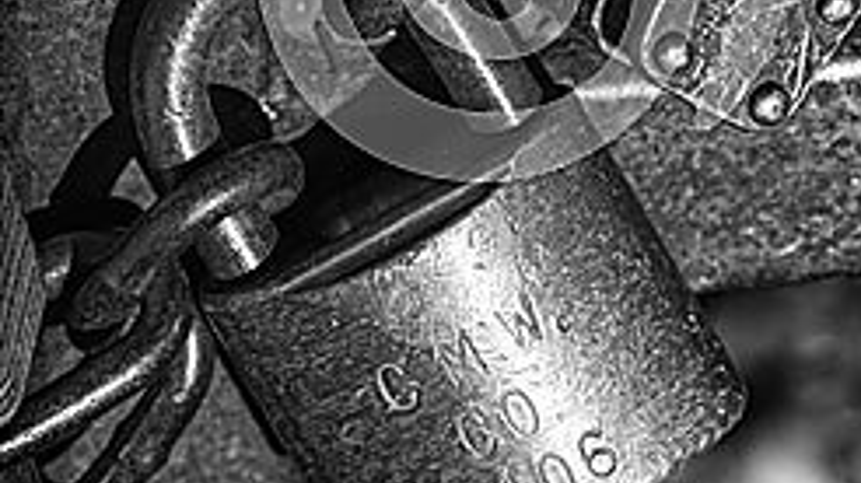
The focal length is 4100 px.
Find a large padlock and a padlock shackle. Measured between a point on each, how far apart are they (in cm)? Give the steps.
Large padlock: at (460, 348), depth ≈ 46.2 cm
Padlock shackle: at (194, 43), depth ≈ 46.7 cm
Offset in the image plane ≈ 4.6 cm
Depth offset = 46.7 - 46.2 = 0.5 cm
Straight-line distance = sqrt(offset in the image plane^2 + depth offset^2) = sqrt(4.6^2 + 0.5^2) = 4.6 cm
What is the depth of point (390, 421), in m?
0.466
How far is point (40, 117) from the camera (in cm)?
48.3
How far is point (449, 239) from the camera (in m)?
0.459
